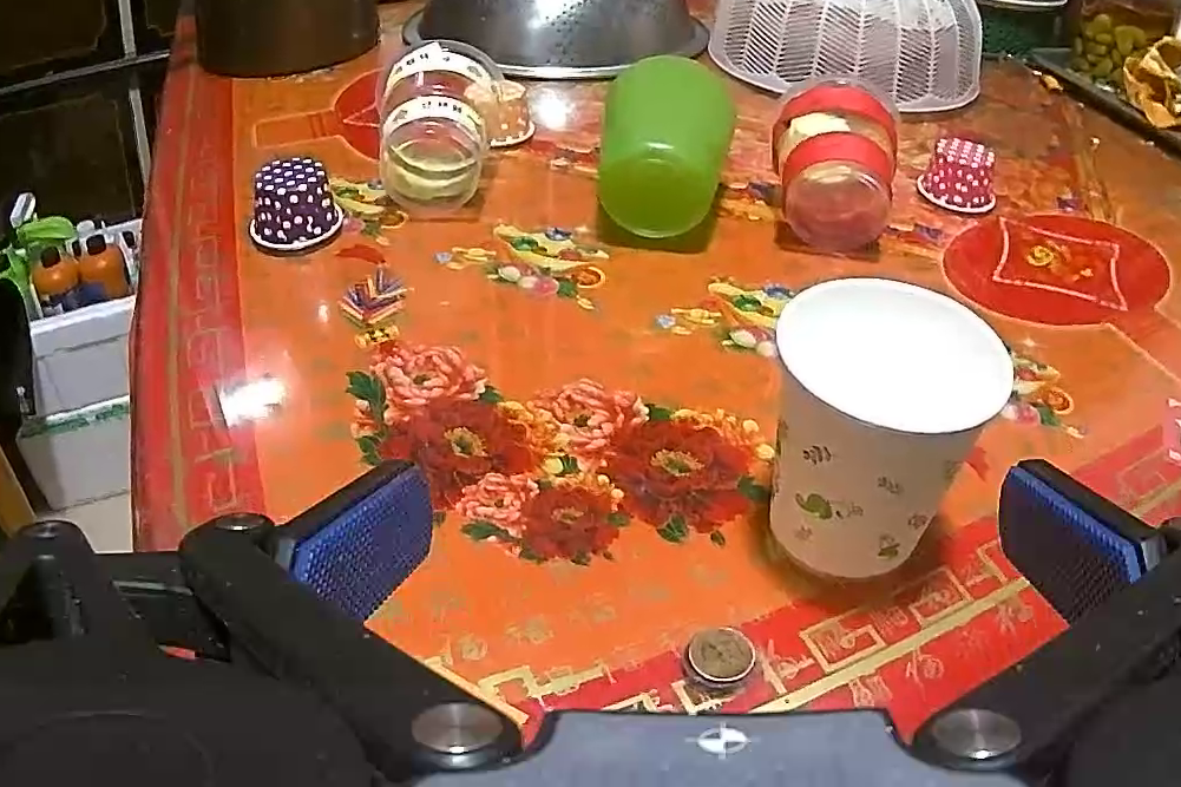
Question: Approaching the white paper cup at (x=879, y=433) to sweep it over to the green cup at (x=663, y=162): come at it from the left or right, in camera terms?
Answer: Right.

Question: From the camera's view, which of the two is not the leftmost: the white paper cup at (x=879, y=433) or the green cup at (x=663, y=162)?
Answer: The white paper cup.

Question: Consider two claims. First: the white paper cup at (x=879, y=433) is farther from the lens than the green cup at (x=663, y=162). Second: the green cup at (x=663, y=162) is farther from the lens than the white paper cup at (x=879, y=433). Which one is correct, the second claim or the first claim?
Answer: The second claim.

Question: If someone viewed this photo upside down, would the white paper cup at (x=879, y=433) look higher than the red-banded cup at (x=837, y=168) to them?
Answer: Yes.

